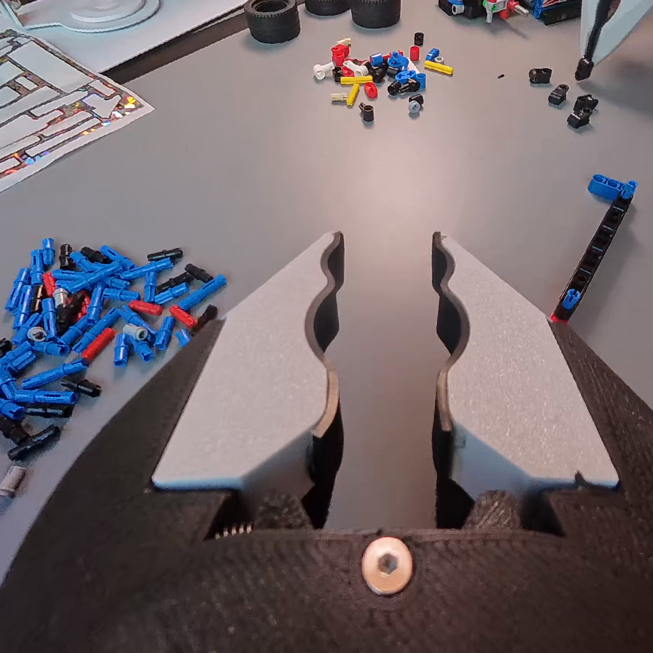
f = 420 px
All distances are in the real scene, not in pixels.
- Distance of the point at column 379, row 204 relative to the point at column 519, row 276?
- Just about 8.7 centimetres.
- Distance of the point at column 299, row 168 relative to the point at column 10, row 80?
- Just about 25.0 centimetres.
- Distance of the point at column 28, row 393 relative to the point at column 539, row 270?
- Just about 23.1 centimetres.
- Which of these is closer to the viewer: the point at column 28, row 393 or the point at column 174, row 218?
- I'd say the point at column 28, row 393.
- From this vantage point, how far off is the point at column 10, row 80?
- The camera is 33.8 centimetres from the point at column 10, row 80.
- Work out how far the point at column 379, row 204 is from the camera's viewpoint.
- 23.1 centimetres from the camera.
